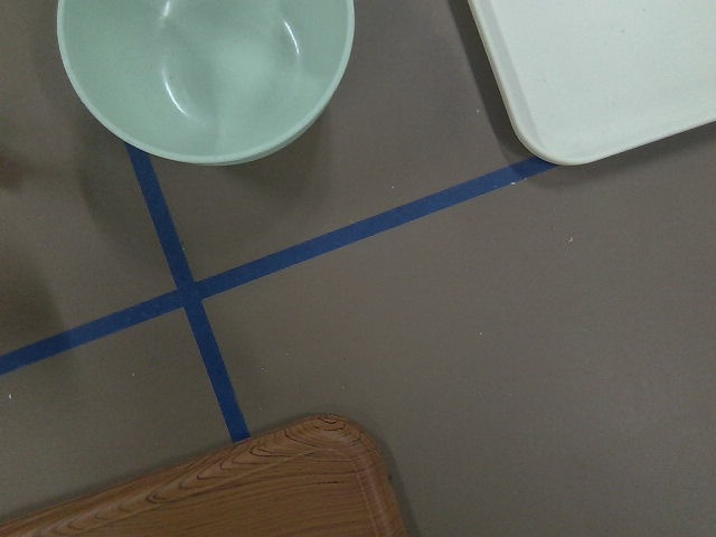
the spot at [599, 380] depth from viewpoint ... 28.9 centimetres
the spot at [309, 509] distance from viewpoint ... 26.7 centimetres
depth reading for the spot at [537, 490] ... 28.4 centimetres
